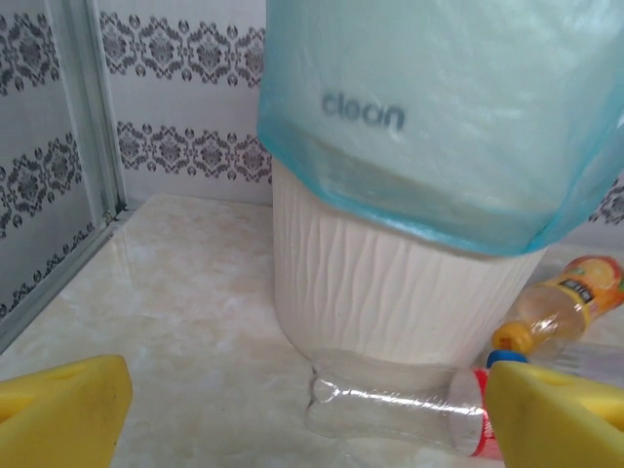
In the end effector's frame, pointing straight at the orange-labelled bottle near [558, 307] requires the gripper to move down.
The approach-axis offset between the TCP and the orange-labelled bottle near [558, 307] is 0.227 meters.
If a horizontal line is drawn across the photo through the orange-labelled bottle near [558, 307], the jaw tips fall below it.
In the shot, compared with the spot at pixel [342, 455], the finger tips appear higher.
